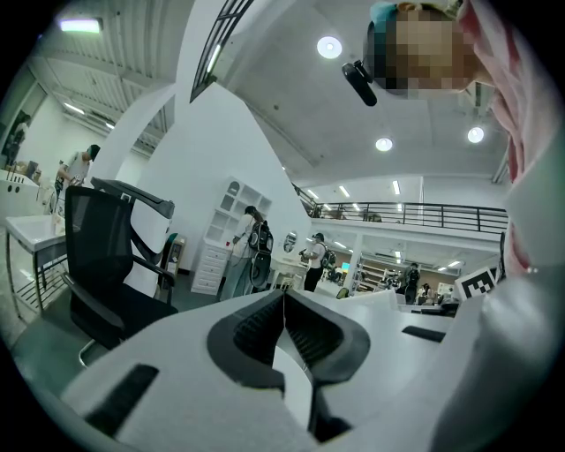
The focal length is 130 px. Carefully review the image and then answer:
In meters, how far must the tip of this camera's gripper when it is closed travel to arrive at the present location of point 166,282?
1.91

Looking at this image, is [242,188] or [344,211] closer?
[242,188]

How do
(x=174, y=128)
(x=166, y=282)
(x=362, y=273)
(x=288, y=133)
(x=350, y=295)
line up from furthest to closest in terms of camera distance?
1. (x=288, y=133)
2. (x=362, y=273)
3. (x=350, y=295)
4. (x=174, y=128)
5. (x=166, y=282)

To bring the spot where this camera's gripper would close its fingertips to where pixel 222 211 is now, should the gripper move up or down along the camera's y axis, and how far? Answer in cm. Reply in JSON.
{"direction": "up", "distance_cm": 26.5}

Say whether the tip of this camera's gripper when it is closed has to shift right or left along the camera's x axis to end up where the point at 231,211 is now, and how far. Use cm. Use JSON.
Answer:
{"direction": "left", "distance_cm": 84.0}

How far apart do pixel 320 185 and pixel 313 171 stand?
34.59 inches

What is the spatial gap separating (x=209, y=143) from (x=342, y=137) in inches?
194.42

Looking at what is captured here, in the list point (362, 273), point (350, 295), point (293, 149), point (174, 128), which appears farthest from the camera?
point (293, 149)

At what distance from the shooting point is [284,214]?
3.11 meters

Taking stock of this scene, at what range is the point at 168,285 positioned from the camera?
4.082ft

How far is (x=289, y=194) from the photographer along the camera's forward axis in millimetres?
3149

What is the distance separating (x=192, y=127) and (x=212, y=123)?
378mm

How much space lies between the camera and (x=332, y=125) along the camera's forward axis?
13.757 feet

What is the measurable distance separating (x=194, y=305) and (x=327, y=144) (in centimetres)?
668.3

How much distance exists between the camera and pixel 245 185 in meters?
2.25

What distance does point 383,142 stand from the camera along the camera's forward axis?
305.2 centimetres

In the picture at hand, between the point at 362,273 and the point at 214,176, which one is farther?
the point at 362,273

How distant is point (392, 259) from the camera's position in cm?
478.2

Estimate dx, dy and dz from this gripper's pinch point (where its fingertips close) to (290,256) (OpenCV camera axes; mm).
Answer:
(227, 778, 3276)

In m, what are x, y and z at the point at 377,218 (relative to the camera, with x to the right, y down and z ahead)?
(3.784, -0.239, 4.600)

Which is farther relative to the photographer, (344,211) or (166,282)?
(344,211)

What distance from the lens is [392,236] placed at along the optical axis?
3.42 metres

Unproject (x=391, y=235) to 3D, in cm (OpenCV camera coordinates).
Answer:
(341.5, 33.6, 344.3)

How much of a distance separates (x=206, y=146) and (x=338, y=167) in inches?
236.01

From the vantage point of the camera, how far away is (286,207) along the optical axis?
312.3cm

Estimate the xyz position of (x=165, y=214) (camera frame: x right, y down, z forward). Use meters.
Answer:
(-0.887, -0.080, 0.822)

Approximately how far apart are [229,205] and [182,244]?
98.6cm
